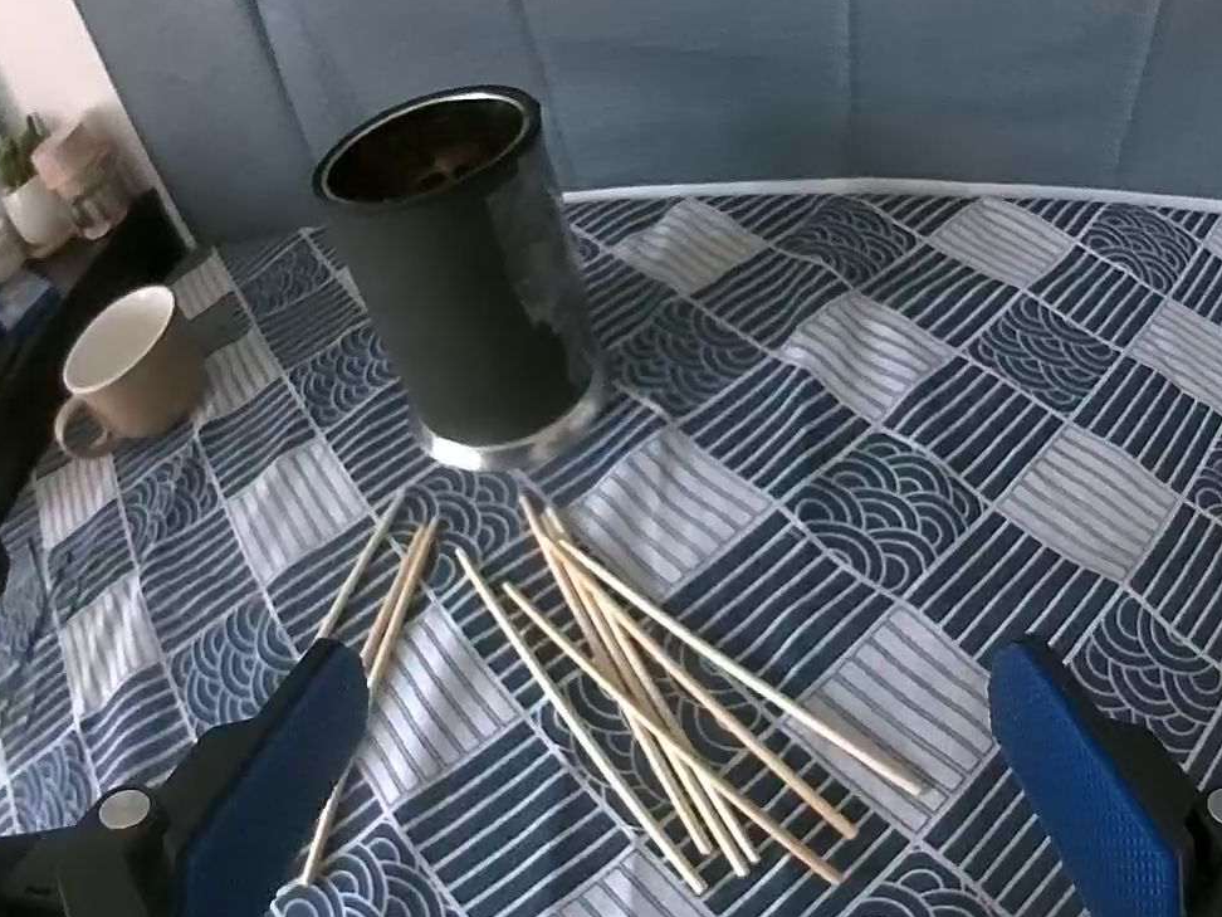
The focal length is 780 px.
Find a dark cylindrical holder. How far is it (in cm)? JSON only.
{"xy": [435, 195], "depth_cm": 29.1}
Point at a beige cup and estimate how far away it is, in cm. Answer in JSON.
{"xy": [136, 377], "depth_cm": 41.5}
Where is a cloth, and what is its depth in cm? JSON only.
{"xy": [897, 434], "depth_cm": 38.7}
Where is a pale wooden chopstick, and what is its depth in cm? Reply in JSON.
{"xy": [897, 775], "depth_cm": 27.3}
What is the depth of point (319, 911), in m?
0.258
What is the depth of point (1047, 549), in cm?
33.1
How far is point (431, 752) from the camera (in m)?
0.305
